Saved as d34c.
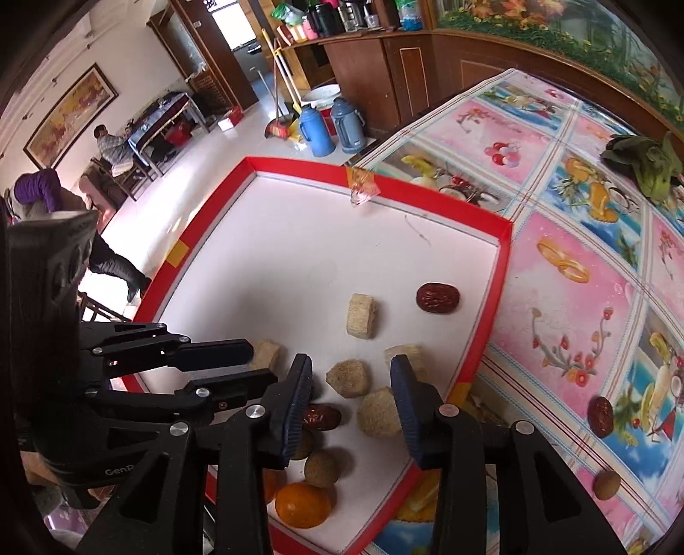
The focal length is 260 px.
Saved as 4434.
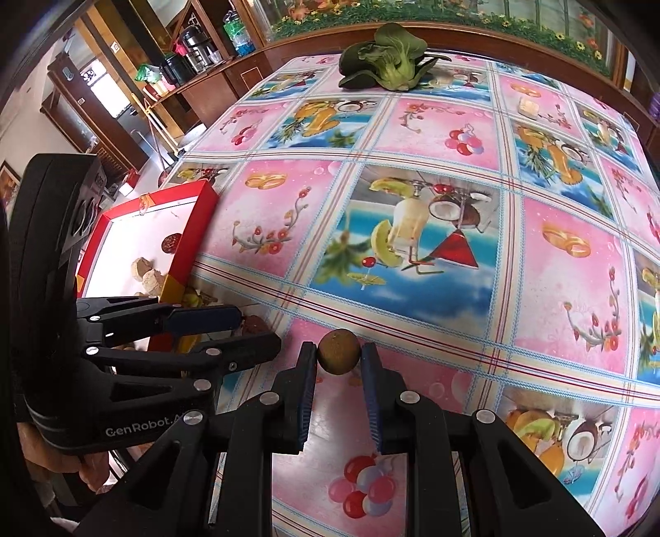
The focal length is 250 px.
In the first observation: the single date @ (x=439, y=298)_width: 0.019 meters.
